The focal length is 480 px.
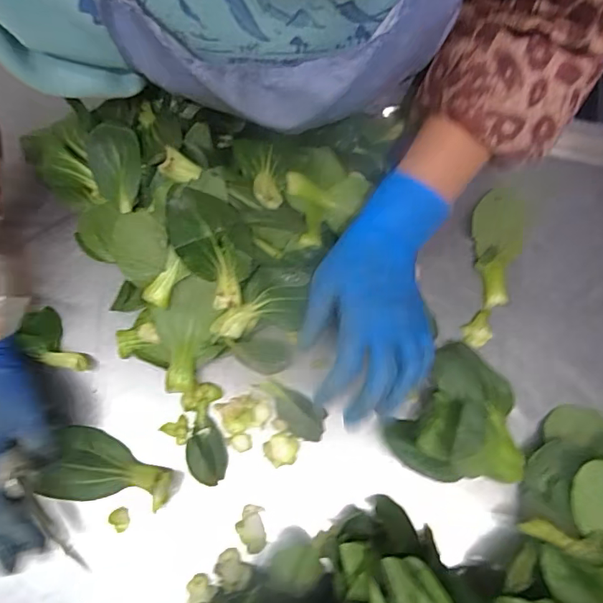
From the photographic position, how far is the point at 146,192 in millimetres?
414

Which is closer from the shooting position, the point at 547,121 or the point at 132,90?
the point at 547,121

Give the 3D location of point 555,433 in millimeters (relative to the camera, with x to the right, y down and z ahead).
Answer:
(212, 110, 395)

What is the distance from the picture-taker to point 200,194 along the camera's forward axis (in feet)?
1.229

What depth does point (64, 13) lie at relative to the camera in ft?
0.864

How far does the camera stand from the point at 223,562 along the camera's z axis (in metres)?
0.366

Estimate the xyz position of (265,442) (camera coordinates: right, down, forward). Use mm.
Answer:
(-30, 117, 395)

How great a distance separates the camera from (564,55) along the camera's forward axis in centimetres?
31.3

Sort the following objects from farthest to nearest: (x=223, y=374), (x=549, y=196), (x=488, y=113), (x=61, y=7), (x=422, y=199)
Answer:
1. (x=549, y=196)
2. (x=223, y=374)
3. (x=422, y=199)
4. (x=488, y=113)
5. (x=61, y=7)

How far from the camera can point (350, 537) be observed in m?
0.344

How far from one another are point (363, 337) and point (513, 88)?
196 millimetres

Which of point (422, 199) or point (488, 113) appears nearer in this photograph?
point (488, 113)

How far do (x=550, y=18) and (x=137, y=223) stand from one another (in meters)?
0.334

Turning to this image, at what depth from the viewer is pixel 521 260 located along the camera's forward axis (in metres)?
0.440

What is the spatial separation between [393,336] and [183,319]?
17.3 centimetres

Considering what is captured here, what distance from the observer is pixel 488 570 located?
38.3 centimetres

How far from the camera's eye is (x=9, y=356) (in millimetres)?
356

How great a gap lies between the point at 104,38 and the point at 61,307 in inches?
9.00

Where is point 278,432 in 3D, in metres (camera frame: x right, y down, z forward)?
(-0.019, 0.109, 0.395)

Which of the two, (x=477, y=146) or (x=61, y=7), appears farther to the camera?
(x=477, y=146)

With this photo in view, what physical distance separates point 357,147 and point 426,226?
0.136m

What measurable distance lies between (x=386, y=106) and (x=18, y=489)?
43.9 centimetres

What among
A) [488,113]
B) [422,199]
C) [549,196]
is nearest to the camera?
[488,113]
